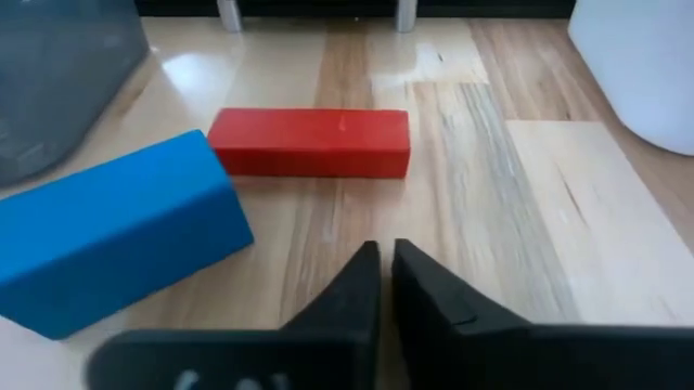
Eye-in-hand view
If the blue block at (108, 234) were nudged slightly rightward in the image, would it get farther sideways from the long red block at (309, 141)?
no

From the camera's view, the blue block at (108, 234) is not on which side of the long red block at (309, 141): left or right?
right

